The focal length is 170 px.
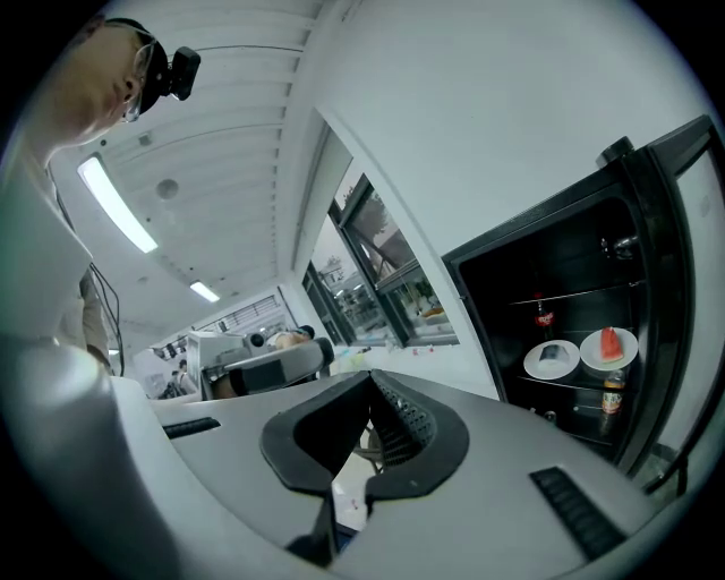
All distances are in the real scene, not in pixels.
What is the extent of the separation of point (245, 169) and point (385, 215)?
65.39 inches

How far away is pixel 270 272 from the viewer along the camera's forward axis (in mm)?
3907

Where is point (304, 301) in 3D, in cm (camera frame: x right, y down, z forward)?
(-156.2, 29.0, 383.5)

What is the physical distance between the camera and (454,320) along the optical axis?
81.9cm

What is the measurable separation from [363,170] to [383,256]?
0.817 m

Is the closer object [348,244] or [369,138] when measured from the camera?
[369,138]

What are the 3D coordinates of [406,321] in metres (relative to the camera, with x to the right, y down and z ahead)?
(0.370, 0.335, 1.772)

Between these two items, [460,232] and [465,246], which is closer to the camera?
[465,246]

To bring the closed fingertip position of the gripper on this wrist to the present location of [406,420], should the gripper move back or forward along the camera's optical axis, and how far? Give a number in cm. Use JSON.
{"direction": "back", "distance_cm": 3.5}

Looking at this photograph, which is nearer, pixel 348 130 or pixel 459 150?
pixel 459 150

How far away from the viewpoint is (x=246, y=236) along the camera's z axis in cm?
238.3

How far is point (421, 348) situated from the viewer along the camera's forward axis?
145.0cm

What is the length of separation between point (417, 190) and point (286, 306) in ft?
14.936

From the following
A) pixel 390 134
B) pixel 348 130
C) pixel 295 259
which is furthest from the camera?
pixel 295 259

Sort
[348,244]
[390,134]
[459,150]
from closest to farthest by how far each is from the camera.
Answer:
1. [459,150]
2. [390,134]
3. [348,244]

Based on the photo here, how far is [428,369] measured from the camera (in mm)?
1151

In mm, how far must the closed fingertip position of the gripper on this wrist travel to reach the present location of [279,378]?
67

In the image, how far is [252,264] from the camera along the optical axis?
10.379 ft

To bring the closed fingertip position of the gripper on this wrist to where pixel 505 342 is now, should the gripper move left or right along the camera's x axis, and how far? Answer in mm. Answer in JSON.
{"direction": "right", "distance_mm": 338}

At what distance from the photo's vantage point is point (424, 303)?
1.528 meters

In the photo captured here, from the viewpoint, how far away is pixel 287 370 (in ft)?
0.377

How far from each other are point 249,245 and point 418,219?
3.050 meters

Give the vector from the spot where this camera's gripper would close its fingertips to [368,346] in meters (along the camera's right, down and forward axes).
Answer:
(-0.027, 0.756, 2.270)

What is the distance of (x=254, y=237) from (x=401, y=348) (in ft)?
9.447

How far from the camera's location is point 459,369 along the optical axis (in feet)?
3.101

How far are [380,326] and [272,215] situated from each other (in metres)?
2.361

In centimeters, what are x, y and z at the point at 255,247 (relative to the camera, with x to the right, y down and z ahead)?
(-215.0, -78.2, 278.5)
